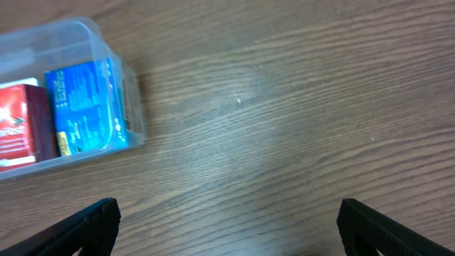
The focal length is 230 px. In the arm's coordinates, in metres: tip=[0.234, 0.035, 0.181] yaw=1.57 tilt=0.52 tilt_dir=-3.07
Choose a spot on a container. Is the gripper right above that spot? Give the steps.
Container: at (55, 45)
Where the gripper would land: (232, 168)
Offset right in the image ≈ -0.187 m
Offset up in the image ≈ 0.133 m
Image right, in the arm's axes = (cos(yaw), sin(yaw)) = (cos(1.57), sin(1.57)) = (0.001, 1.000)
Image up, in the arm's axes = (-sin(yaw), cos(yaw)) = (-1.000, 0.001)
Move = offset right × image right + offset up × image up = -0.187 × (0.001, 1.000) + 0.133 × (-1.000, 0.001) = (-0.133, -0.187) m
Target = tip + move = (0.234, 0.035) + (-0.133, -0.187) = (0.101, -0.152) m
Distance to move = √((-0.133)² + (-0.187)²) = 0.229 m
Lined up (within 0.02 m)? 0.229 ≥ 0.02, so no
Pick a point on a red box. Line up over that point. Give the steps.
Red box: at (27, 141)
Where the gripper would land: (232, 168)
Offset right in the image ≈ -0.209 m
Offset up in the image ≈ 0.032 m
Image right, in the arm's axes = (cos(yaw), sin(yaw)) = (cos(1.57), sin(1.57)) = (0.001, 1.000)
Image up, in the arm's axes = (-sin(yaw), cos(yaw)) = (-1.000, 0.001)
Move = offset right × image right + offset up × image up = -0.209 × (0.001, 1.000) + 0.032 × (-1.000, 0.001) = (-0.032, -0.209) m
Target = tip + move = (0.234, 0.035) + (-0.032, -0.209) = (0.202, -0.174) m
Distance to move = √((-0.032)² + (-0.209)²) = 0.211 m
Lined up already (within 0.02 m)? 0.211 ≥ 0.02, so no
